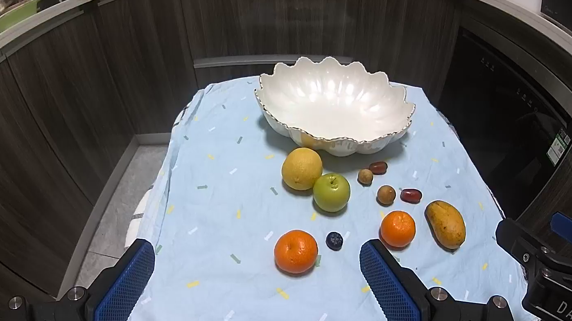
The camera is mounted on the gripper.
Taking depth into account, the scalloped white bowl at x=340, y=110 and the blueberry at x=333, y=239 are 0.287 meters apart.
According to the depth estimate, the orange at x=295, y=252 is 0.244 meters from the camera.
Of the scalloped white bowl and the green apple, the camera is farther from the scalloped white bowl.
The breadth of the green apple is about 0.046 meters.
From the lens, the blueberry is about 0.274 meters away.
